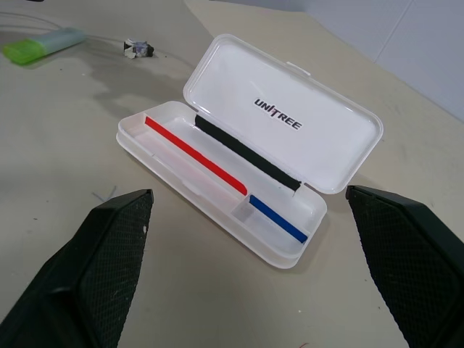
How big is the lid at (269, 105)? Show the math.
Physical span ≈ 19.7 cm
Opposite edges: (200, 62), (361, 163)
Span in pixels = √((361 - 200)² + (163 - 62)²) = 190 px
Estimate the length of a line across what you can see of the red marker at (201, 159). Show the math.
Physical span ≈ 12.2 cm
Opposite edges: (146, 118), (247, 192)
Span in pixels = √((247 - 146)² + (192 - 118)²) = 125 px
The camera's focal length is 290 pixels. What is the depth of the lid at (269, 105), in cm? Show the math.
Depth = focal length · physical span / span in pixels = 290 · 19.7 / 190 = 30.1 cm
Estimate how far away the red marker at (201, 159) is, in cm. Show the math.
Depth = focal length · physical span / span in pixels = 290 · 12.2 / 125 = 28.3 cm
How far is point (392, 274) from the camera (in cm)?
7.5
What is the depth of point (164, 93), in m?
0.35
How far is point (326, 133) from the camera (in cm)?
28.0
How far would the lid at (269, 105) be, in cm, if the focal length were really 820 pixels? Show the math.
Depth = focal length · physical span / span in pixels = 820 · 19.7 / 190 = 85.0 cm
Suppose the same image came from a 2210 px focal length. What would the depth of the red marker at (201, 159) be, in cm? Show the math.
Depth = focal length · physical span / span in pixels = 2210 · 12.2 / 125 = 215.7 cm
